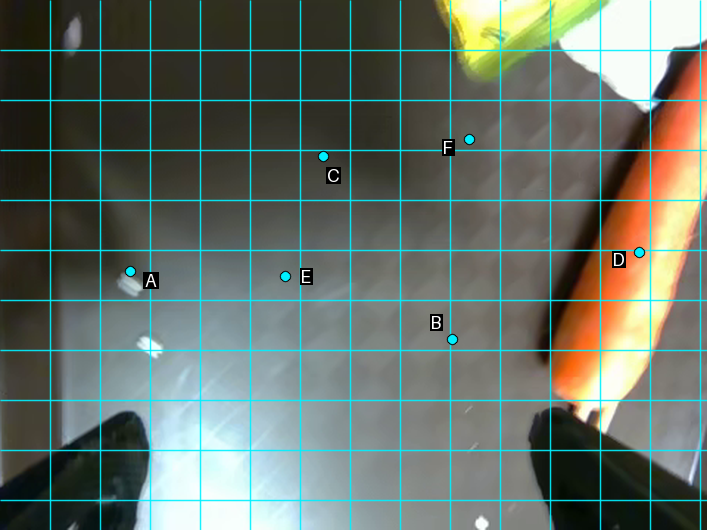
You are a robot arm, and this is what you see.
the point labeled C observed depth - 14 cm
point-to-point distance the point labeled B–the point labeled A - 11 cm
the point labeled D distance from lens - 16 cm
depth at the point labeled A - 12 cm
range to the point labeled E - 14 cm
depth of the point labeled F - 15 cm
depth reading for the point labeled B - 17 cm
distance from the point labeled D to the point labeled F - 7 cm
